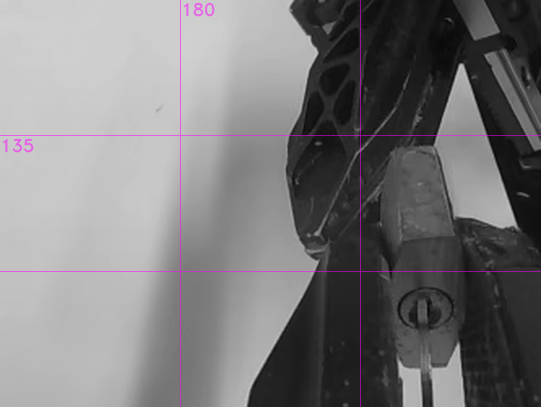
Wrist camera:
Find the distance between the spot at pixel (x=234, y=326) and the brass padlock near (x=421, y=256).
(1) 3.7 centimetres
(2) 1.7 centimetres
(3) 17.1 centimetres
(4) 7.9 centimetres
3
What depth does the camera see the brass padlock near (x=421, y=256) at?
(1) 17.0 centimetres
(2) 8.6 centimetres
2
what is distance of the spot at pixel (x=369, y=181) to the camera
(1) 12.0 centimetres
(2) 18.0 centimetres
1
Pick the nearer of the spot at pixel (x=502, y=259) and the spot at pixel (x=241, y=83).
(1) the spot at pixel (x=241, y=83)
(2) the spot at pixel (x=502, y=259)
2
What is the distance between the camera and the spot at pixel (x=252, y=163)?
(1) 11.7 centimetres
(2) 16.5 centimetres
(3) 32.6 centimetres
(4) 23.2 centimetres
3
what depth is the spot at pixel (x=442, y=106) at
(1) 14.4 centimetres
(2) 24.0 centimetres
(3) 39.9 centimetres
1
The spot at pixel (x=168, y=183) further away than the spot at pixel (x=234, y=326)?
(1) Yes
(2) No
1
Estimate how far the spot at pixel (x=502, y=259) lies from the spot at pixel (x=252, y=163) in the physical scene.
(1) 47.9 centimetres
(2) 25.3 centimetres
2
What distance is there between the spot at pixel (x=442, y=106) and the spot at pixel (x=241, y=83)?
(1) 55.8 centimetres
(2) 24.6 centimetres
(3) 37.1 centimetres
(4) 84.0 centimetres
2
